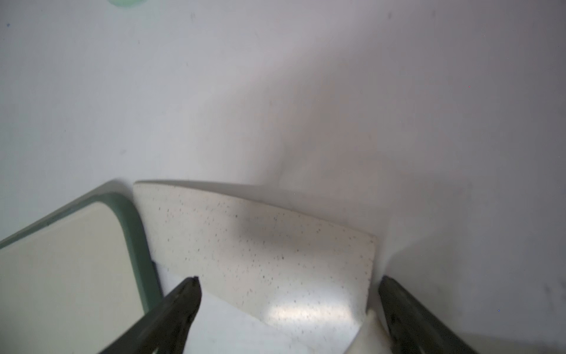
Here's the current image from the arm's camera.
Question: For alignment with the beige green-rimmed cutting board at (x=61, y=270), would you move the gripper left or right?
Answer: left

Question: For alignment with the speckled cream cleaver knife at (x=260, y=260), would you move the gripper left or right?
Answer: left

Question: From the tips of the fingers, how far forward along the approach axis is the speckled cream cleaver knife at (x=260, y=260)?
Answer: 0.9 inches

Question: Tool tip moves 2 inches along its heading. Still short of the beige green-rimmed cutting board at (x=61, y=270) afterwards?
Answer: yes

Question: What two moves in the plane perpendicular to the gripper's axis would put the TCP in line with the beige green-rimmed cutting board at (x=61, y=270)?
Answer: left 9.0 inches, down 3.3 inches

